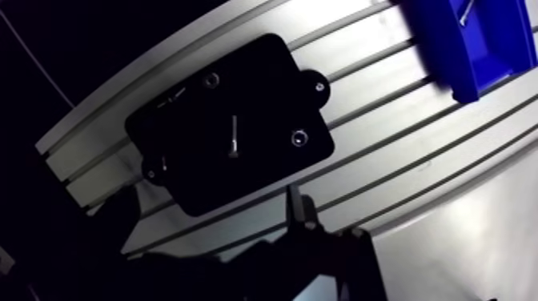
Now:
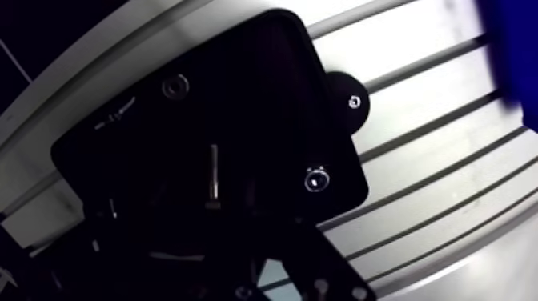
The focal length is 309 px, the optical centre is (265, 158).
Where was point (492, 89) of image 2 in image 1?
[425, 75]
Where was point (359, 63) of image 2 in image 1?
[322, 63]
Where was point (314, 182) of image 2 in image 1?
[298, 140]
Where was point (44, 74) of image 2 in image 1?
[120, 72]
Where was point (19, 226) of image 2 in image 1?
[83, 187]
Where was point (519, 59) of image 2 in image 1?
[440, 52]
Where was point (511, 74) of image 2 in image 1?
[439, 63]
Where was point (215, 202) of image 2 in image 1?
[235, 153]
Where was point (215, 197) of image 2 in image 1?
[235, 150]
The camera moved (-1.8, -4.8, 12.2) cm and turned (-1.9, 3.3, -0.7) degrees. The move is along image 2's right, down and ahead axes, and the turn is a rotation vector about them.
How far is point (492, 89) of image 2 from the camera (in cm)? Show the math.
Match in image 1: (425, 75)
Lens distortion: too large to triangulate
Estimated depth ≈ 19.6 cm
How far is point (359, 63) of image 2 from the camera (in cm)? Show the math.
Match in image 1: (322, 63)
Lens distortion: too large to triangulate
Estimated depth ≈ 18.8 cm
